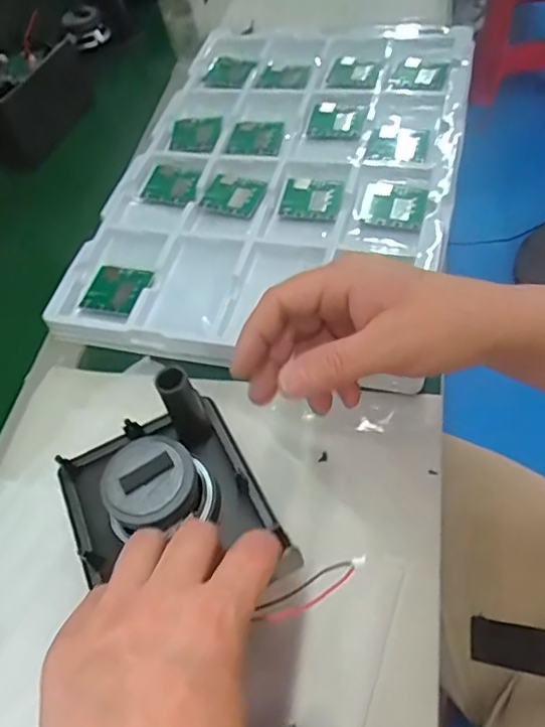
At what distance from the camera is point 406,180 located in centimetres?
53.0

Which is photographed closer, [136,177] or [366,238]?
[366,238]

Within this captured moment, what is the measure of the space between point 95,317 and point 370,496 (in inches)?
10.55

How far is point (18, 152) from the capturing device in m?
0.65

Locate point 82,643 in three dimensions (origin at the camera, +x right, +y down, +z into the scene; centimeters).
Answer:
(-7.1, 10.5, 21.3)

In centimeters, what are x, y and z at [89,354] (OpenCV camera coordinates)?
(-15.6, -0.7, 48.7)

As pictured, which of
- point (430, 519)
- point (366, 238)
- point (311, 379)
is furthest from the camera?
point (366, 238)

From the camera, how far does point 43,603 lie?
1.231 ft

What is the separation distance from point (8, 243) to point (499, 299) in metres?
0.64

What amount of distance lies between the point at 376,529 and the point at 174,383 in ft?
0.52

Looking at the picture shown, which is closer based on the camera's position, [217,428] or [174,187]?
[217,428]

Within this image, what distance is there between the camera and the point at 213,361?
459 millimetres

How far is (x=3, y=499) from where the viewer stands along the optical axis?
0.41 m

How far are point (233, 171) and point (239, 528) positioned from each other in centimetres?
36.4

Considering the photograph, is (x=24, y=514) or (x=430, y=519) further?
(x=24, y=514)

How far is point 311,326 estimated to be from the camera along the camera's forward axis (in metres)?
0.32

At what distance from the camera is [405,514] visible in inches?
14.70

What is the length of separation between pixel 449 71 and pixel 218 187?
0.933 feet

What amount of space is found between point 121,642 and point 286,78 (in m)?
0.62

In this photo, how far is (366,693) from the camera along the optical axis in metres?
0.32

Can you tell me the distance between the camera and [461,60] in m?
0.61

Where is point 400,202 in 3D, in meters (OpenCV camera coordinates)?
(0.116, -0.145, 0.514)

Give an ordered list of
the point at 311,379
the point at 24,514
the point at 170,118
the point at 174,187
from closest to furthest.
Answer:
the point at 311,379 < the point at 24,514 < the point at 174,187 < the point at 170,118
